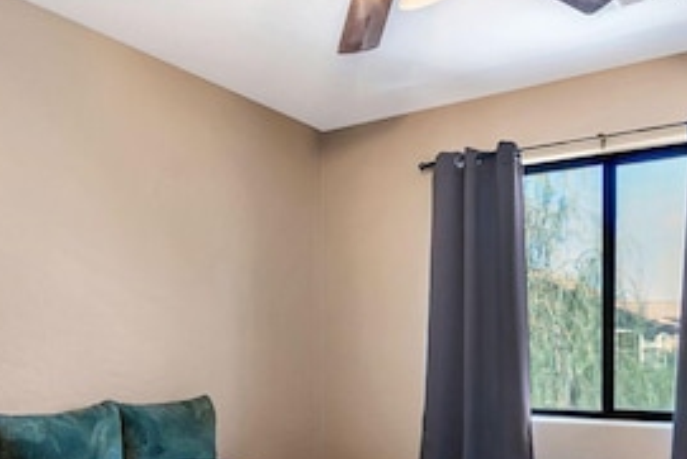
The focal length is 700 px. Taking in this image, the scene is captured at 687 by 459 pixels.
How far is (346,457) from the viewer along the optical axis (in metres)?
3.57

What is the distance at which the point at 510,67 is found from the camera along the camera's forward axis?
3102 millimetres

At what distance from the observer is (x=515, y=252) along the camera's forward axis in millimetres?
3139

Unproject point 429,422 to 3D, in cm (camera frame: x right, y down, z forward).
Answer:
(41, 92, 322)

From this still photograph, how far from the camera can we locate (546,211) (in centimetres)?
328

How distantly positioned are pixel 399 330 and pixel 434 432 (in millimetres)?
559

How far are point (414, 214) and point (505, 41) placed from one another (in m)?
0.98

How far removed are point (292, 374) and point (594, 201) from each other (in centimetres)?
168

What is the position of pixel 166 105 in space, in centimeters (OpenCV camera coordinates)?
(-73, -49, 309)

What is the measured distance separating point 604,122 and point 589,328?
88 cm

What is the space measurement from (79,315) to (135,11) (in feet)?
3.62

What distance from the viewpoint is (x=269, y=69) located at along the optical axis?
3.14 metres

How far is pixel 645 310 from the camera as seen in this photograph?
2.95 m

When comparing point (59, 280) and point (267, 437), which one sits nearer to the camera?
point (59, 280)

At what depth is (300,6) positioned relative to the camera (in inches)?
102

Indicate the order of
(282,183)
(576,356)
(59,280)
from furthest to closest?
(282,183), (576,356), (59,280)

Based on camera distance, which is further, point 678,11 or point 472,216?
point 472,216

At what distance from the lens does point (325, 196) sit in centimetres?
390

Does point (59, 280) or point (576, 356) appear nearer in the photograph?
point (59, 280)

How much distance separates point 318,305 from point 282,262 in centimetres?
35

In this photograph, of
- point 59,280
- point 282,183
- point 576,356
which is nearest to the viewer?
point 59,280

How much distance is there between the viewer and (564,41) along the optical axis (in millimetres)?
2856

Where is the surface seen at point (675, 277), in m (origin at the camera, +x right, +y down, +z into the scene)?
(1.39, 0.21, 2.89)
